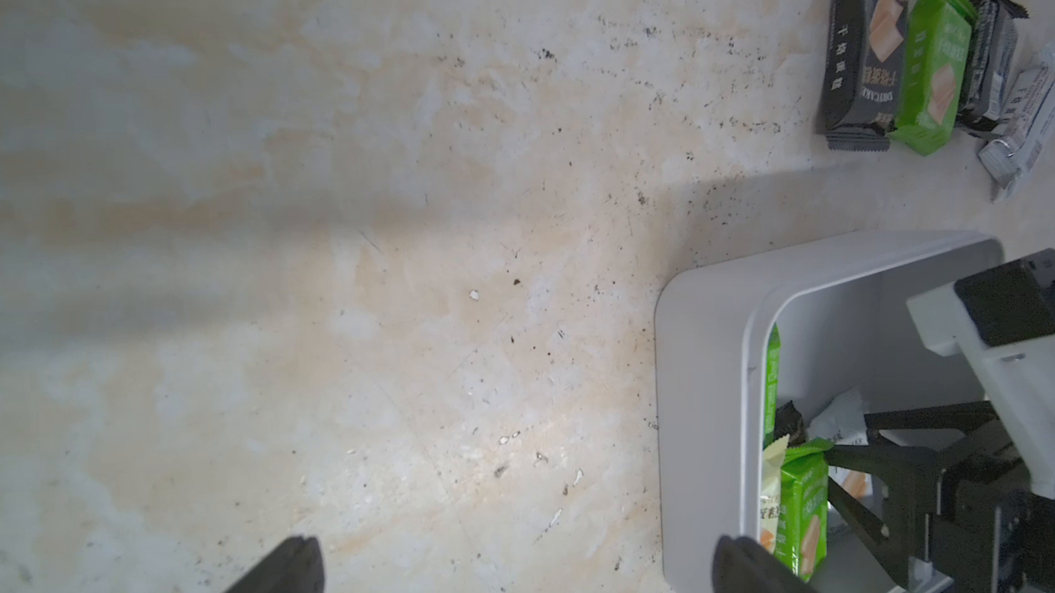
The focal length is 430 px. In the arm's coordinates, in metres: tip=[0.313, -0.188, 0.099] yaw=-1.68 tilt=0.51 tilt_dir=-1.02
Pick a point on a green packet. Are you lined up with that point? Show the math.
Green packet: at (944, 12)
Spot straight below the gripper: (411, 394)
Gap right in the picture ≈ 0.301 m
Gap up in the picture ≈ 0.173 m
Picture right, in the arm's axes = (cos(yaw), sin(yaw)) = (cos(-1.68), sin(-1.68)) = (-0.109, -0.994)
Picture up, in the arm's axes = (-sin(yaw), cos(yaw)) = (0.994, -0.109)
Move = gap right × picture right + gap up × picture up = 0.301 × (-0.109, -0.994) + 0.173 × (0.994, -0.109) = (0.139, -0.318) m
Target = tip + move = (0.313, -0.188) + (0.139, -0.318) = (0.452, -0.506) m
Distance to move = √(0.139² + (-0.318)²) = 0.347 m
Lined up (within 0.02 m)? 0.347 ≥ 0.02, so no
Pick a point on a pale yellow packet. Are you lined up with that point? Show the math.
Pale yellow packet: at (776, 453)
Spot straight below the gripper: (411, 394)
Gap right in the picture ≈ 0.178 m
Gap up in the picture ≈ -0.046 m
Picture right, in the arm's axes = (cos(yaw), sin(yaw)) = (cos(-1.68), sin(-1.68)) = (-0.109, -0.994)
Picture up, in the arm's axes = (-sin(yaw), cos(yaw)) = (0.994, -0.109)
Move = gap right × picture right + gap up × picture up = 0.178 × (-0.109, -0.994) + (-0.046) × (0.994, -0.109) = (-0.065, -0.172) m
Target = tip + move = (0.313, -0.188) + (-0.065, -0.172) = (0.248, -0.360) m
Distance to move = √((-0.065)² + (-0.172)²) = 0.184 m
Lined up (within 0.02 m)? 0.184 ≥ 0.02, so no
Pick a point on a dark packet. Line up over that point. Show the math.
Dark packet: at (868, 26)
Spot straight below the gripper: (411, 394)
Gap right in the picture ≈ 0.234 m
Gap up in the picture ≈ 0.156 m
Picture right, in the arm's axes = (cos(yaw), sin(yaw)) = (cos(-1.68), sin(-1.68)) = (-0.109, -0.994)
Picture up, in the arm's axes = (-sin(yaw), cos(yaw)) = (0.994, -0.109)
Move = gap right × picture right + gap up × picture up = 0.234 × (-0.109, -0.994) + 0.156 × (0.994, -0.109) = (0.130, -0.250) m
Target = tip + move = (0.313, -0.188) + (0.130, -0.250) = (0.443, -0.438) m
Distance to move = √(0.130² + (-0.250)²) = 0.282 m
Lined up already (within 0.02 m)? 0.282 ≥ 0.02, so no
